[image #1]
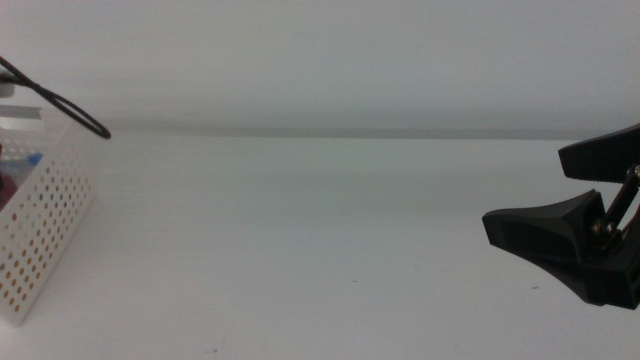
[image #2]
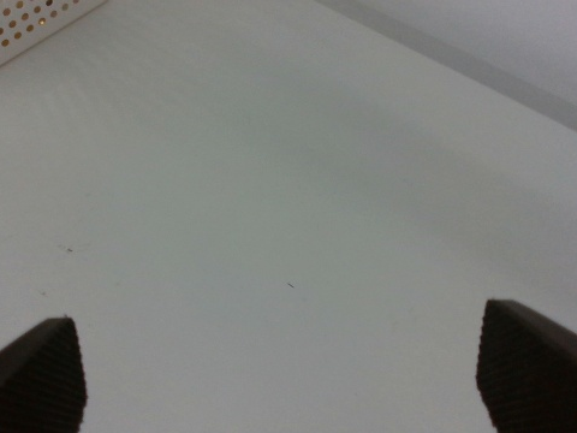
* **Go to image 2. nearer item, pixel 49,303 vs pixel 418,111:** Pixel 49,303
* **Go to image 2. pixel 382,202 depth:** 51.9 centimeters
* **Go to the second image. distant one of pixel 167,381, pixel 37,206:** Pixel 37,206
